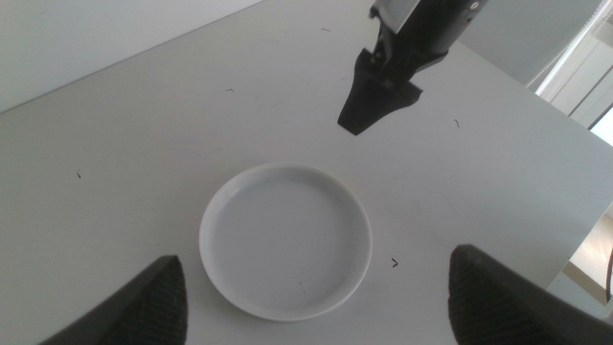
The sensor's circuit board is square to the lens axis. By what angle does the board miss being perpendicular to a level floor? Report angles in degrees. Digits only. 52
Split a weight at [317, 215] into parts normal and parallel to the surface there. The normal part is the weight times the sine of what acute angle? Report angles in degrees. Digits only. 87
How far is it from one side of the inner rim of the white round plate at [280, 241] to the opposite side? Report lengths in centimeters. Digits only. 19.1
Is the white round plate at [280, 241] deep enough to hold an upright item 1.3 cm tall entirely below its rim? Yes
